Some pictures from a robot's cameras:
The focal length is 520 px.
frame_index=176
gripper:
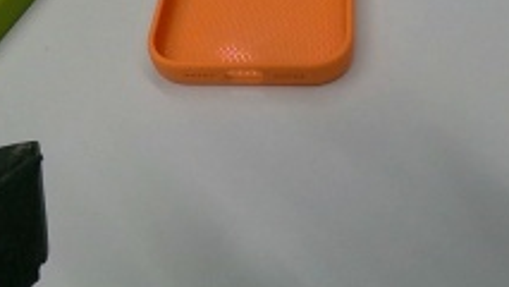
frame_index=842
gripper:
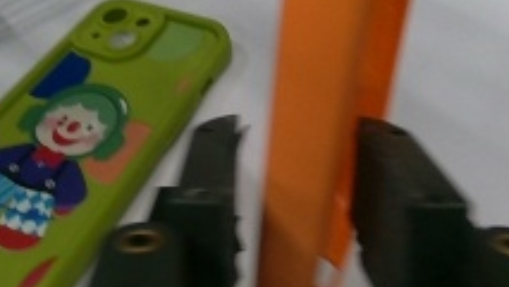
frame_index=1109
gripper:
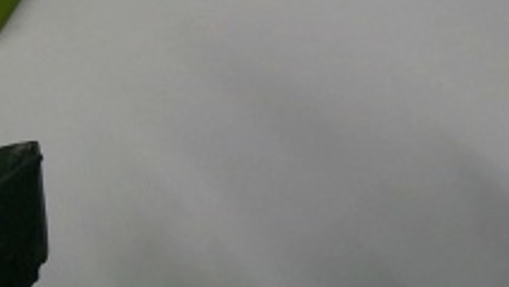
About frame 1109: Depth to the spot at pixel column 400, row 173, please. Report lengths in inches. About 5.6 inches
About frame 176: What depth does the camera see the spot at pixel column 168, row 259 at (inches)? About 6.1 inches
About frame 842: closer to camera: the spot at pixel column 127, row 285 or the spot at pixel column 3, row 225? The spot at pixel column 127, row 285
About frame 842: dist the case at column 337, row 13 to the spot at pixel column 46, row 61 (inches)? About 7.6 inches
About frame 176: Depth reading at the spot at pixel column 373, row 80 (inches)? About 7.0 inches
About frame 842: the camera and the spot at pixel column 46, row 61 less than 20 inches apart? Yes
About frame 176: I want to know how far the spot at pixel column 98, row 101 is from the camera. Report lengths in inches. About 7.4 inches
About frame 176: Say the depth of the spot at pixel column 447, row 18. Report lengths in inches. About 7.3 inches
